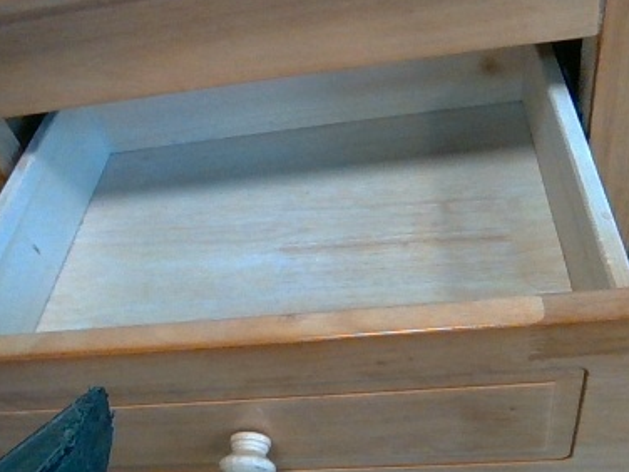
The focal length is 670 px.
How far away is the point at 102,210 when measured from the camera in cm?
50.2

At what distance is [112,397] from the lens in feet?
0.950

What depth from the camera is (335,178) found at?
0.476m

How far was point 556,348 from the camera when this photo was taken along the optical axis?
0.244 m

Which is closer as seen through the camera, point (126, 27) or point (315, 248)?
point (126, 27)

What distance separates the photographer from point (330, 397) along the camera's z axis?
27.6 centimetres

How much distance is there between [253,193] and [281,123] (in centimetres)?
7.5

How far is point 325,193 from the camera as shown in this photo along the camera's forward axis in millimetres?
466

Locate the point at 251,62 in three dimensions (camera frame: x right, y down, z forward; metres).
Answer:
(-0.034, -0.095, 0.369)

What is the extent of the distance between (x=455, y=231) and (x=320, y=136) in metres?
0.148

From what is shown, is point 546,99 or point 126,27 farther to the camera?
point 546,99

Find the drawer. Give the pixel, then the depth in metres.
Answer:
(283, 348), 0.254 metres

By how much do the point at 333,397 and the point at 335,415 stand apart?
1.5cm

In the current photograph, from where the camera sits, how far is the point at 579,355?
24.6cm

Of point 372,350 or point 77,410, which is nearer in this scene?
point 77,410

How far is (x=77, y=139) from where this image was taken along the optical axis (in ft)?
1.663

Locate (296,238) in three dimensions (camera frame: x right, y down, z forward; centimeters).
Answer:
(-1.2, 0.2, 44.1)

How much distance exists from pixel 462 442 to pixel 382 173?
220 mm
